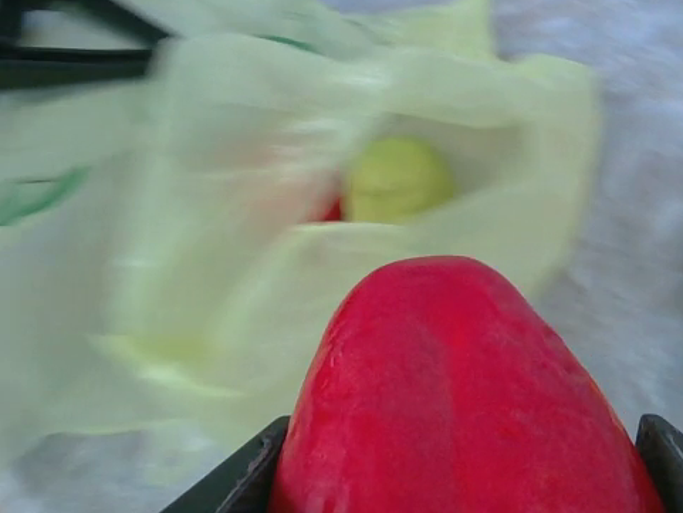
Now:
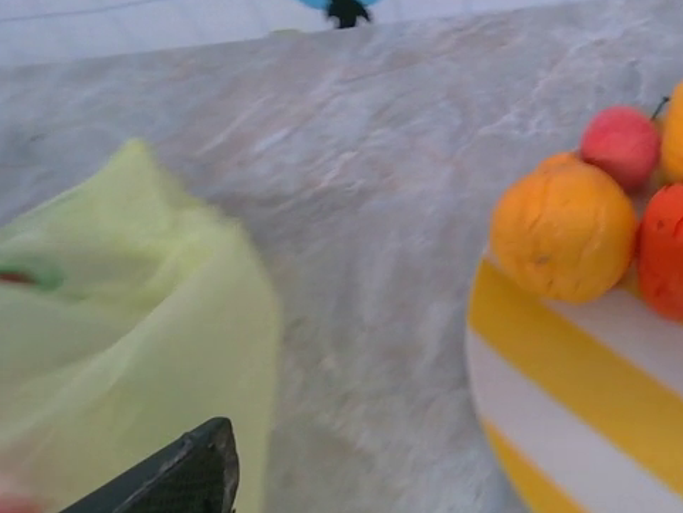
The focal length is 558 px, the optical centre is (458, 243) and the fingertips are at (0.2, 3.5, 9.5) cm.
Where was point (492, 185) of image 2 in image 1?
out of view
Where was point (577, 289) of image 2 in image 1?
out of view
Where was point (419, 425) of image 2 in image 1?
[632, 284]
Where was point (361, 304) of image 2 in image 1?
[606, 178]
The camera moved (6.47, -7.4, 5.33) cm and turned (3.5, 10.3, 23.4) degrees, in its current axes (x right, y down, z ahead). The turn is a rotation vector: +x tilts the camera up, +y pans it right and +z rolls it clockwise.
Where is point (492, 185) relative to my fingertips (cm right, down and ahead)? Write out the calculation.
In image 1: out of view, so can't triangulate
Estimated depth ≈ 33.3 cm
Right of the camera = (x - centre x) * depth / focal length = (492 - 458) * 33.3 / 558 = 2.0 cm
Down from the camera = (y - centre y) * depth / focal length = (185 - 243) * 33.3 / 558 = -3.5 cm
Offset = (right, down, depth) - fingertips = (2.0, -3.5, 33.3) - (0.2, 3.5, 9.5) = (1.8, -7.0, 23.8) cm
Between the fingers? no
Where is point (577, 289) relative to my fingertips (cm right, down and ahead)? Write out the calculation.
In image 1: out of view, so can't triangulate
Estimated depth ≈ 24.4 cm
Right of the camera = (x - centre x) * depth / focal length = (577 - 458) * 24.4 / 558 = 5.2 cm
Down from the camera = (y - centre y) * depth / focal length = (289 - 243) * 24.4 / 558 = 2.0 cm
Offset = (right, down, depth) - fingertips = (5.2, 2.0, 24.4) - (0.2, 3.5, 9.5) = (5.0, -1.5, 14.9) cm
Between the fingers? no
